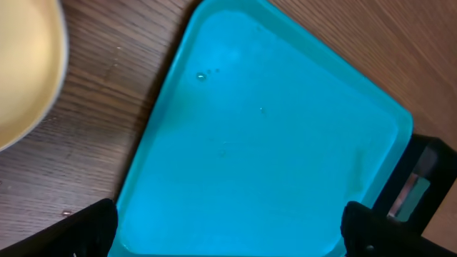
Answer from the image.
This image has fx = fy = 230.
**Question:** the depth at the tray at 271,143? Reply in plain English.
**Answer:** By my estimate, the tray at 271,143 is 11.1 inches from the camera.

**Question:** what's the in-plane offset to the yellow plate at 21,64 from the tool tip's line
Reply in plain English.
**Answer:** In its own frame, the gripper should go toward the yellow plate at 21,64 by 5.7 inches to the left and 1.7 inches up.

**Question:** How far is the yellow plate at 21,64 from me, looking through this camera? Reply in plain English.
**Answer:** The estimated depth of the yellow plate at 21,64 from the camera is 6.3 inches.

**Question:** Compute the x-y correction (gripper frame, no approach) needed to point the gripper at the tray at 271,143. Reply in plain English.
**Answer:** To line the gripper up with the tray at 271,143 in its own frame, it should move 2.0 inches to the right and 2.6 inches down.

